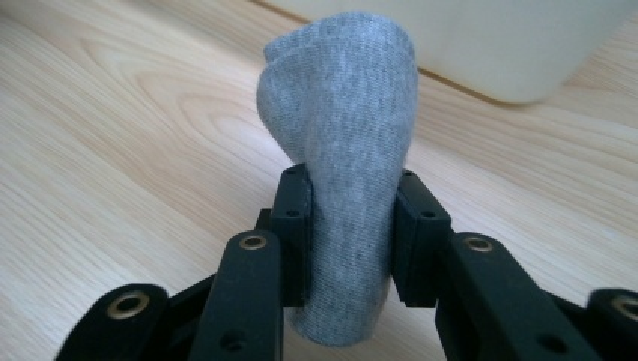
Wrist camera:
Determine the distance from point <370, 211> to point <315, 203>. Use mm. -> 15
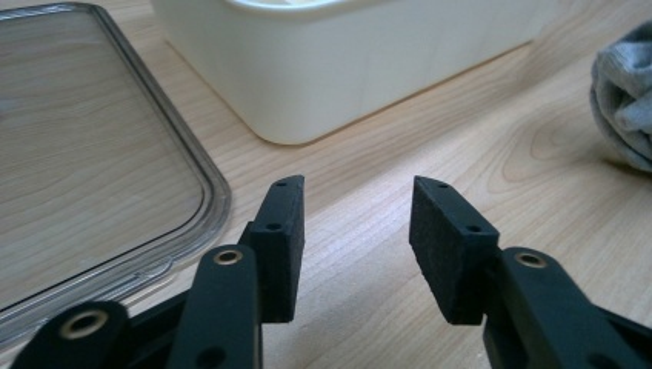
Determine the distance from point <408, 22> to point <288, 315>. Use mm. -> 154
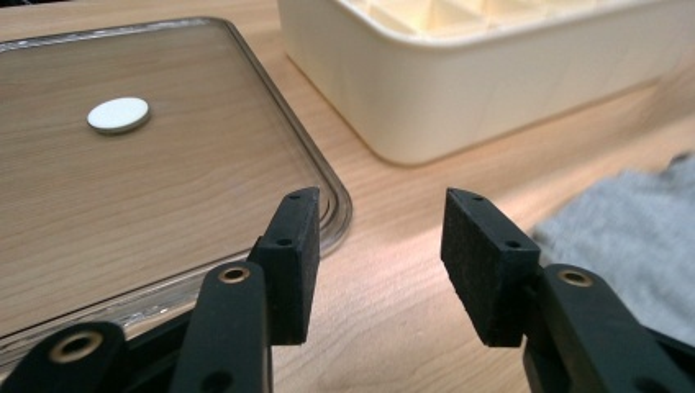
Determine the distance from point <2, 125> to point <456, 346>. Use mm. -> 296
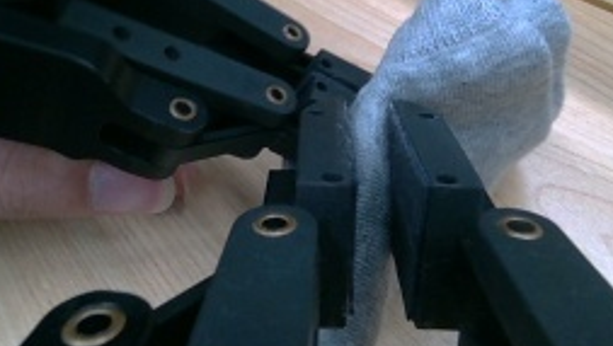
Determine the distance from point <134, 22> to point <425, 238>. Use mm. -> 72
